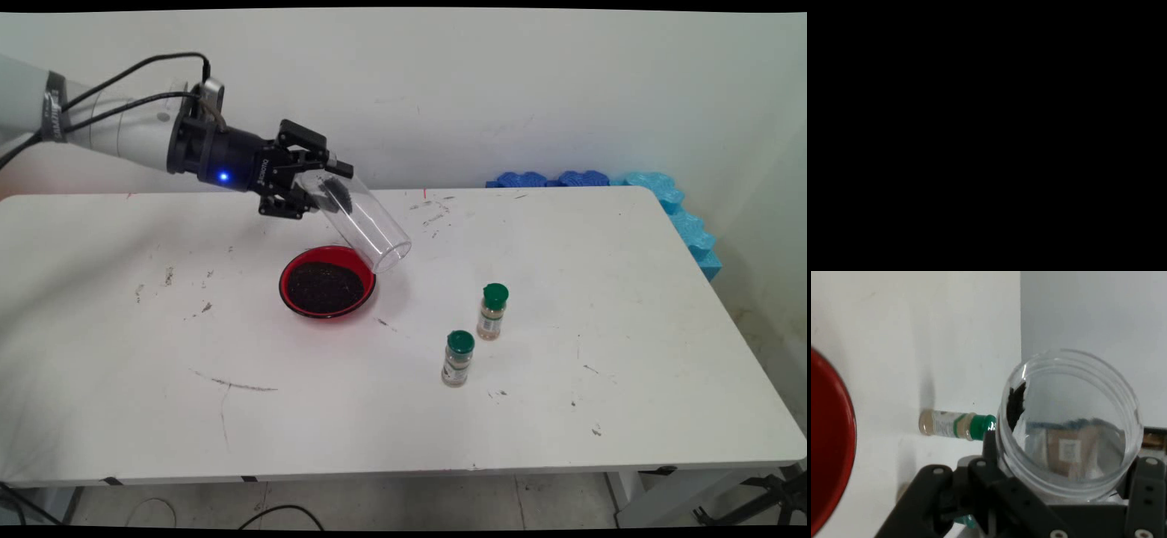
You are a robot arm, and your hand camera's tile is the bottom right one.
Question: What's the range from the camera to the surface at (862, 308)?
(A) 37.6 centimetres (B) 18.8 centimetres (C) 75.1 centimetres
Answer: A

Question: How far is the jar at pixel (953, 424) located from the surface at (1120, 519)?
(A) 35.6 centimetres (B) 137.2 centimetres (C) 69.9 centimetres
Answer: A

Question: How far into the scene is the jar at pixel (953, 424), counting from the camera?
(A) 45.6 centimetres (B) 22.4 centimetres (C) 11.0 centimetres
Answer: A

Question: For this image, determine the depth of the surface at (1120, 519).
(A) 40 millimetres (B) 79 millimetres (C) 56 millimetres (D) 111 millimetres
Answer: D

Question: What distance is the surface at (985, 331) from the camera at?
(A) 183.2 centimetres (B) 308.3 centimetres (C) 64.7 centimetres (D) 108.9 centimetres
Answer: C

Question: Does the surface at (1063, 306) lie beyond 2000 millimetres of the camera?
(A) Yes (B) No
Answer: B

